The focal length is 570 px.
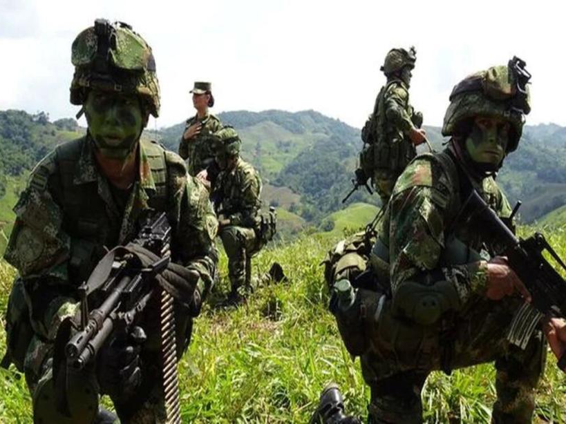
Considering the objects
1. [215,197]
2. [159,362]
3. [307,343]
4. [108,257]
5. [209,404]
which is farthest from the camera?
[215,197]

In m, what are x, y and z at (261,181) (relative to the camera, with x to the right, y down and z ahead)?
(-0.33, -0.47, 9.03)

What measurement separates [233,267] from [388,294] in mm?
4762

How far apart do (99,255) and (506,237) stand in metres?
2.13

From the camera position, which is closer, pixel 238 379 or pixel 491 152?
pixel 491 152

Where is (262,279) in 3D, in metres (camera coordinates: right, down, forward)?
(-0.29, 0.99, 8.43)

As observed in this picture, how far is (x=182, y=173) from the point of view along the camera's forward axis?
3364mm

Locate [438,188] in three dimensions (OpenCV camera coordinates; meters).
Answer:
(0.84, -0.13, 3.05)

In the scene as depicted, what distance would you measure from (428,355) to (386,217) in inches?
32.2

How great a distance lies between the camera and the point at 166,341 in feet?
9.93

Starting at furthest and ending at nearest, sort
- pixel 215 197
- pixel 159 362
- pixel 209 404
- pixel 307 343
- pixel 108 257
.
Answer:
pixel 215 197
pixel 307 343
pixel 209 404
pixel 159 362
pixel 108 257

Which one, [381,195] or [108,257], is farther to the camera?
[381,195]

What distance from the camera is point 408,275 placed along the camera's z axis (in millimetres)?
2954

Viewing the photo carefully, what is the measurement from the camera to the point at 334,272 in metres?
4.72

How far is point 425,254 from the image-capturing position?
292 centimetres

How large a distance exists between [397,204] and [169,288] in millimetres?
1287

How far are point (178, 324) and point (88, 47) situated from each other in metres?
1.52

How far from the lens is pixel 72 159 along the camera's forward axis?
3014mm

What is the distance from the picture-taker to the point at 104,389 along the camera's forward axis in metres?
2.55

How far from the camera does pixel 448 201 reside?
10.1 feet

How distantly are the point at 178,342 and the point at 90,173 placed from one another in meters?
1.06

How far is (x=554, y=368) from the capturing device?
4.41 m

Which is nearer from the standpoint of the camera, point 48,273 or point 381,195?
point 48,273
